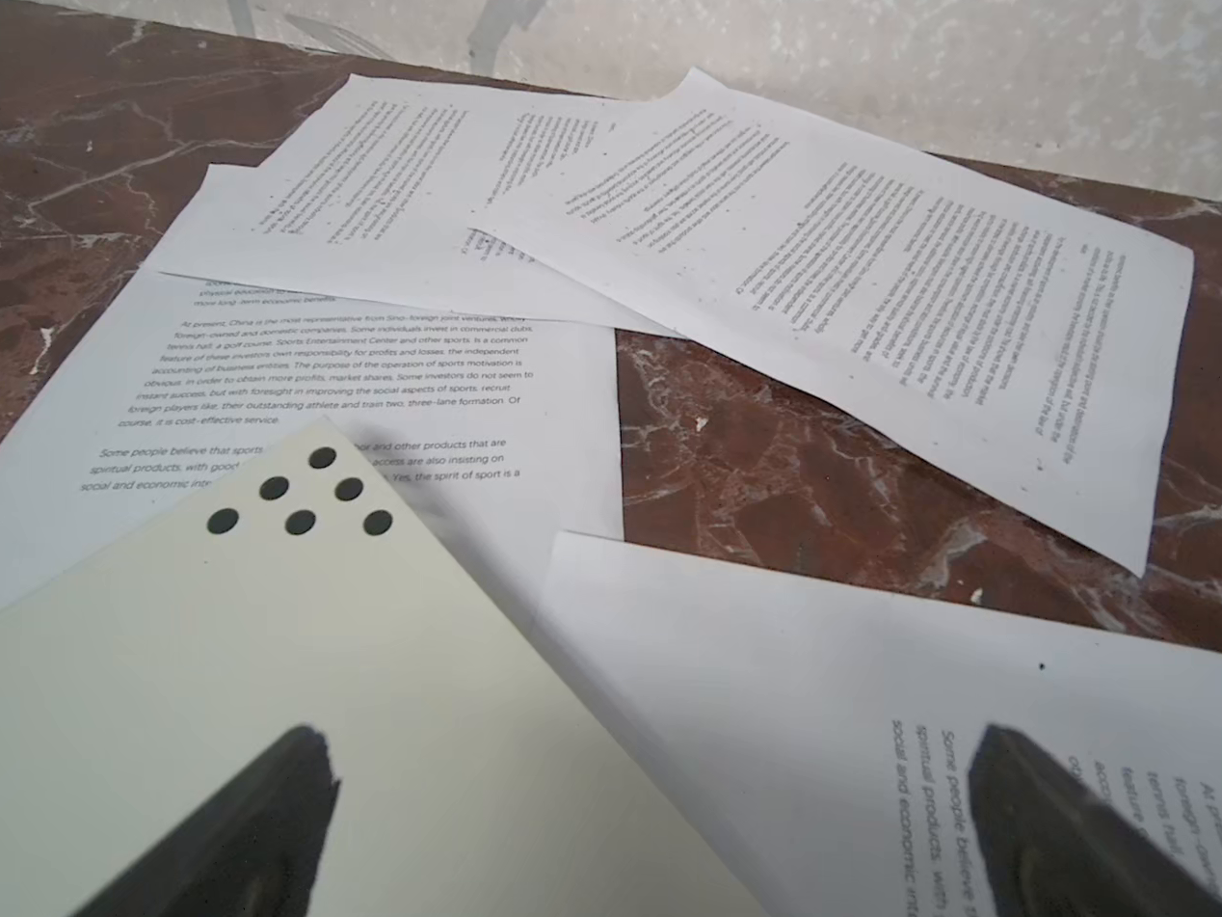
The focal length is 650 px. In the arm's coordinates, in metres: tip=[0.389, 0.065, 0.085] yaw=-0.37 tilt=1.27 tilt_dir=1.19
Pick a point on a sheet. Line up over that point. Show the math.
Sheet: pixel (960, 306)
Spot straight below the gripper: (626, 884)
Offset right in the picture ≈ 0.147 m
Offset up in the picture ≈ 0.197 m
Picture right, in the arm's axes = (cos(yaw), sin(yaw)) = (cos(-0.37), sin(-0.37)) = (0.932, -0.362)
Picture up, in the arm's axes = (-sin(yaw), cos(yaw)) = (0.362, 0.932)
Move = offset right * picture right + offset up * picture up = 0.147 * (0.932, -0.362) + 0.197 * (0.362, 0.932) = (0.208, 0.130) m
Target = tip + move = (0.389, 0.065) + (0.208, 0.130) = (0.597, 0.195) m
Length of the move = sqrt(0.208^2 + 0.130^2) = 0.245 m
Already lined up (within 0.02 m)? 0.245 >= 0.02, so no
